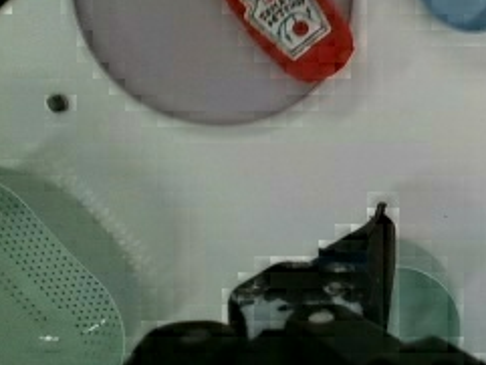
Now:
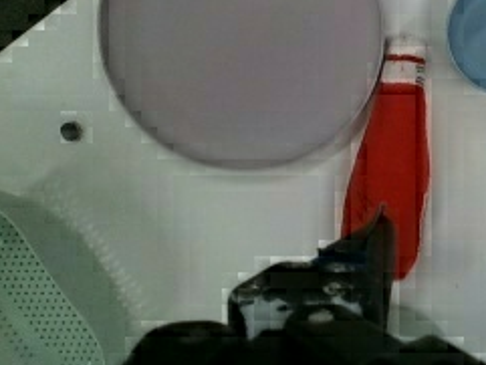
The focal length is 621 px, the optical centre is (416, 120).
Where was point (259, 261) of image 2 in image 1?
hidden
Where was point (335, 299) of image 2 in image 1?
on the gripper
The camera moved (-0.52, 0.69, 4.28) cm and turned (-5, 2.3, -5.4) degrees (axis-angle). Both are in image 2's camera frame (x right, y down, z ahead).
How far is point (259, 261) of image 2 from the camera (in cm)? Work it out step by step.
Match in image 1: hidden, so can't triangulate
Depth by eye ~ 54.3 cm
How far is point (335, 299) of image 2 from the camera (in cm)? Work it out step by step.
Match in image 1: it moves with the camera, so can't triangulate
Depth by eye ~ 11.0 cm
